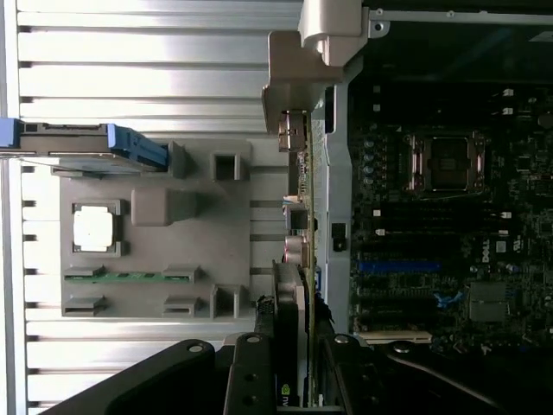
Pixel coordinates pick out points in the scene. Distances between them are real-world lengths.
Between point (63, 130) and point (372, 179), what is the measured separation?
29.8cm

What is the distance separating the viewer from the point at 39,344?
40.2 cm

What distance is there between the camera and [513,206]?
391 millimetres

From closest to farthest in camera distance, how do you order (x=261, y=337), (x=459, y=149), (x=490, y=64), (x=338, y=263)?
(x=261, y=337), (x=338, y=263), (x=490, y=64), (x=459, y=149)

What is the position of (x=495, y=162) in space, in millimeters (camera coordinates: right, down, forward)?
(253, -56, 388)

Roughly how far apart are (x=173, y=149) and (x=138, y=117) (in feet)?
0.257

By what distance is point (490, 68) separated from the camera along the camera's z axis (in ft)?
1.121

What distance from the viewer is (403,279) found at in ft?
1.280

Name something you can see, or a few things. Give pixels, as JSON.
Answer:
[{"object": "gpu", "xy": [295, 216]}]

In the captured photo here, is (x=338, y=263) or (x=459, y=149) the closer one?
(x=338, y=263)

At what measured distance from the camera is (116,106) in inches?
15.49

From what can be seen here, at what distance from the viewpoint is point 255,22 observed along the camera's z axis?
393mm

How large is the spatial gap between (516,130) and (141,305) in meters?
0.480

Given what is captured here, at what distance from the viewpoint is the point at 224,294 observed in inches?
15.28

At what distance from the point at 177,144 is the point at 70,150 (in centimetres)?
14.0

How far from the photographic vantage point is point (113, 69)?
392 millimetres

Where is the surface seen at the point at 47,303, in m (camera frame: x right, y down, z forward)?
(-0.272, 0.109, 0.400)

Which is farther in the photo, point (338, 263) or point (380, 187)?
point (380, 187)
